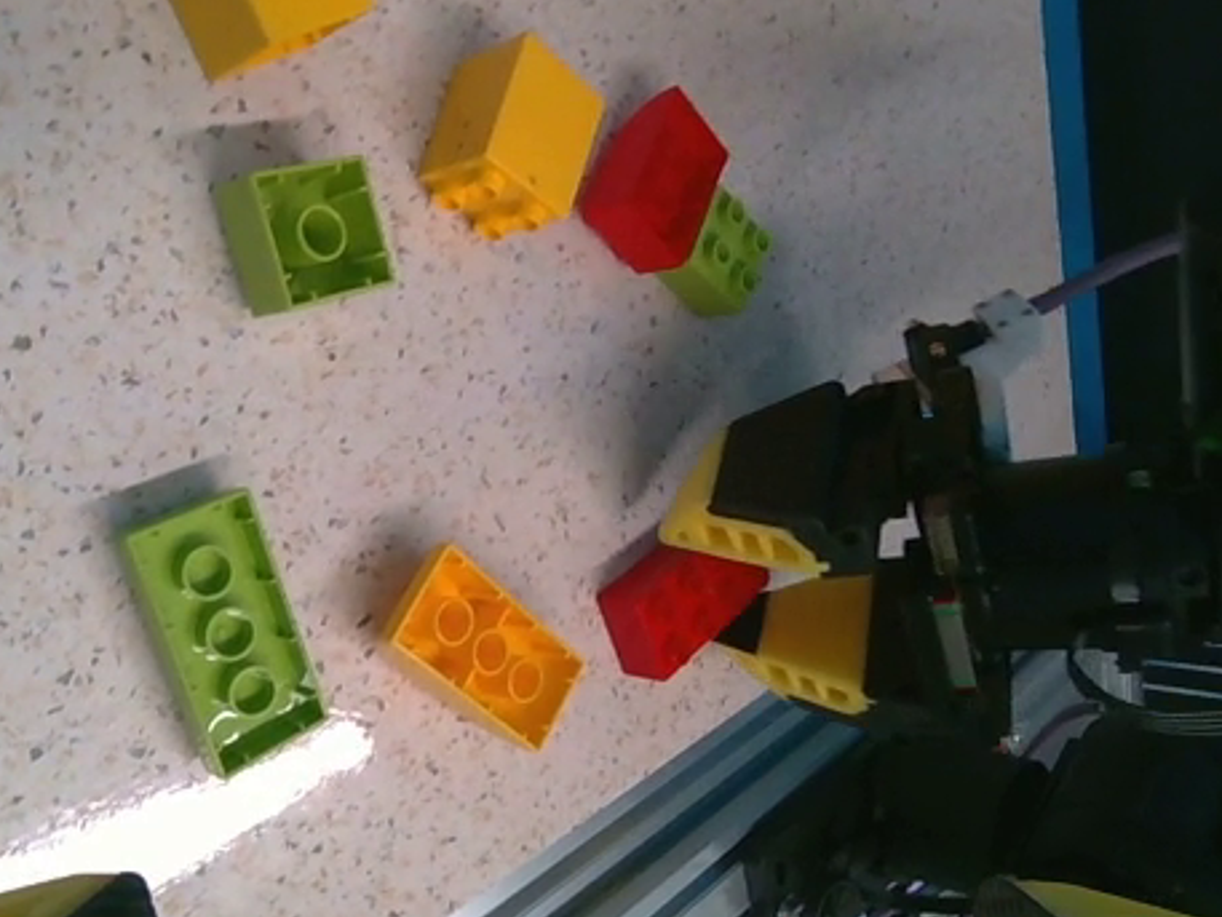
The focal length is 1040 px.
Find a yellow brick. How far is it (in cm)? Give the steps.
Pixel: (514, 129)
Edge pixels: (480, 231), (546, 47)
Apparent size = sqrt((546 - 480)**2 + (231 - 47)**2) = 195 px
Actual size ~ 5.1 cm
Distance from the camera = focal length * actual size / apparent size = 1040 * 5.1 / 195 = 27.2 cm
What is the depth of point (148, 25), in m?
0.238
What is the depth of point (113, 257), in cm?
23.7
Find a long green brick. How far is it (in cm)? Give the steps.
Pixel: (717, 282)
Edge pixels: (690, 306), (751, 221)
Apparent size = sqrt((751 - 690)**2 + (306 - 221)**2) = 105 px
Actual size ~ 3.5 cm
Distance from the camera = focal length * actual size / apparent size = 1040 * 3.5 / 105 = 34.7 cm
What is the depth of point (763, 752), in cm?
41.8
